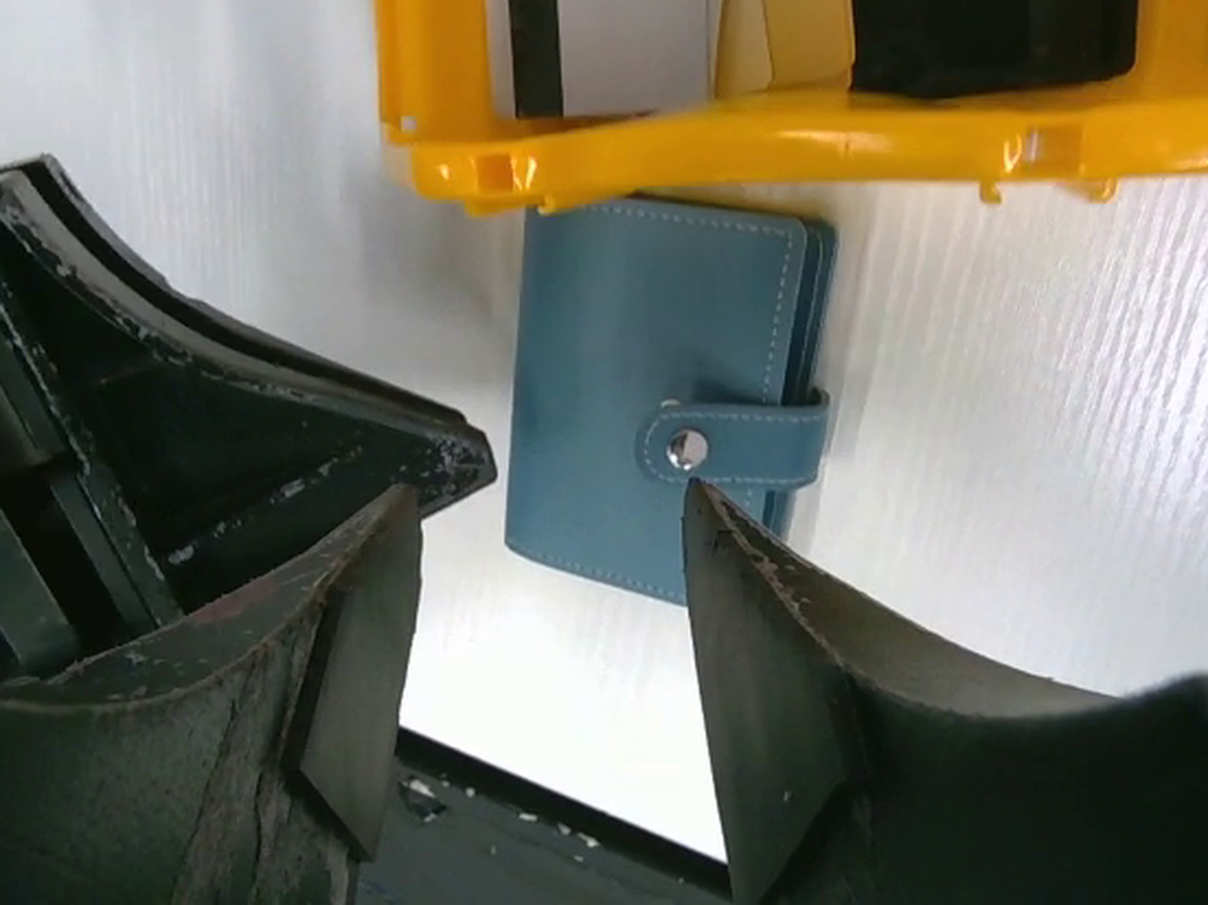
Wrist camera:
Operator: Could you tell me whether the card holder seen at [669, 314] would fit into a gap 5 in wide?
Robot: Yes.
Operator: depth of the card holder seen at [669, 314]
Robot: 21.2 cm.
